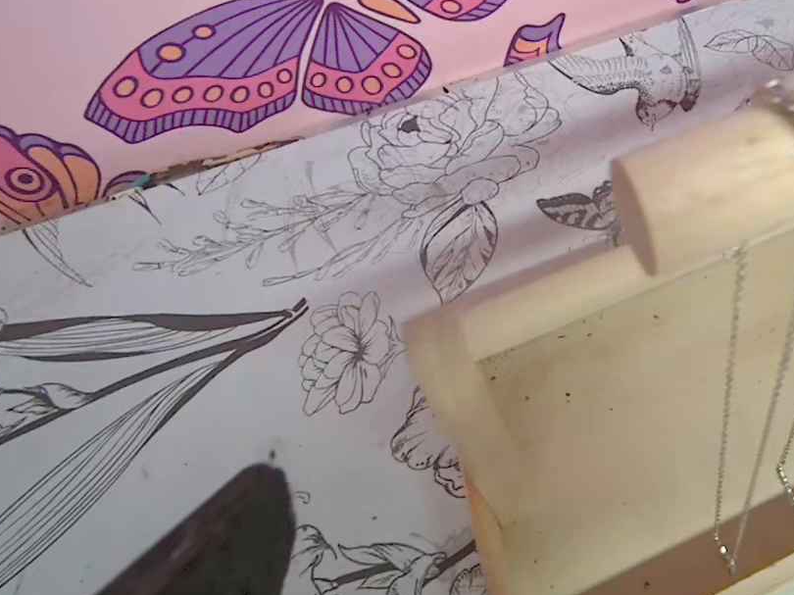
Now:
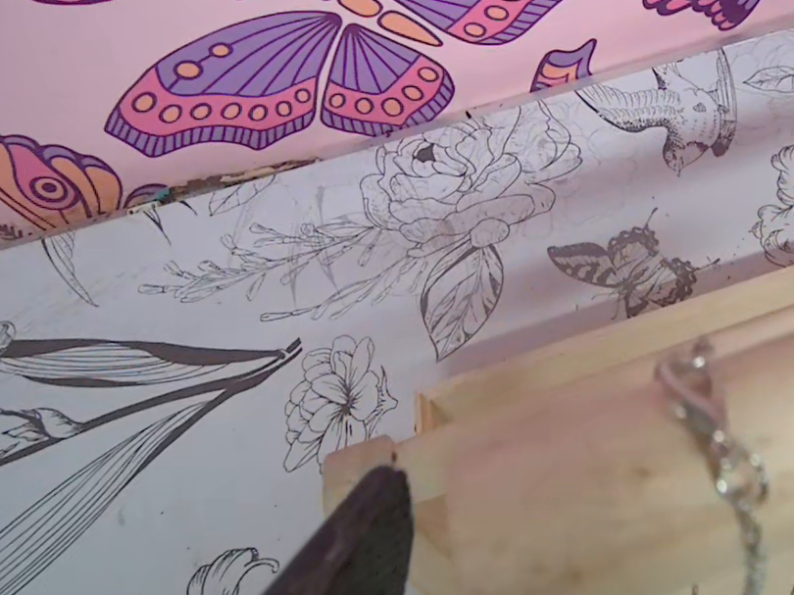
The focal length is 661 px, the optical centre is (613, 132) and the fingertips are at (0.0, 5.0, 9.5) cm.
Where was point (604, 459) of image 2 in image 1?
[727, 137]
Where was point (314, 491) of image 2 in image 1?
[336, 429]
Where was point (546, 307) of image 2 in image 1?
[541, 251]
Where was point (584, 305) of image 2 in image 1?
[576, 247]
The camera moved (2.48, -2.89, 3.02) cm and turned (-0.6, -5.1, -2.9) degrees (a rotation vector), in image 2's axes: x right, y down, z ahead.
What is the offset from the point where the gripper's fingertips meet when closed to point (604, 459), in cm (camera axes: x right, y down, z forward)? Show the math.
In image 1: (727, 137)
Lens distortion: small
With the camera's turn undone = (727, 137) rotated by (0.6, 5.1, 2.9) degrees = (788, 137)
Parallax in y = 137 - 459 = -322 px
Pixels from centre = 137 - 132 = 5 px
Depth = (focal length * move down - pixels from centre * move ahead) / parallax = (661 * (-2.89) - 5 * 3.02) / (-322) = (-1910.29 - 15.1) / (-322) = -1925.39 / (-322) = 6.0 cm
Right of the camera ≈ -0.1 cm
Down from the camera ≈ 2.8 cm
From the fingertips = (right, down, depth) - fingertips = (-0.1, 2.8, 6.0) - (0.0, 5.0, 9.5) = (-0.1, -2.2, -3.5) cm
Is that point where the fingertips would close? no
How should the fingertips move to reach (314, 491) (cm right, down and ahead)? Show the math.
In image 1: (336, 429)
Lens distortion: small
With the camera's turn undone = (336, 429) rotated by (0.6, 5.1, 2.9) degrees = (390, 399)
Parallax in y = 399 - 491 = -92 px
Pixels from centre = 399 - 132 = 267 px
Depth = (focal length * move down - pixels from centre * move ahead) / parallax = (661 * (-2.89) - 267 * 3.02) / (-92) = (-1910.29 - 806.34) / (-92) = -2716.63 / (-92) = 29.5 cm
Right of the camera ≈ -13.4 cm
Down from the camera ≈ 15.0 cm
From the fingertips = (right, down, depth) - fingertips = (-13.4, 15.0, 29.5) - (0.0, 5.0, 9.5) = (-13.4, 10.0, 20.0) cm
Is that point where the fingertips would close? no
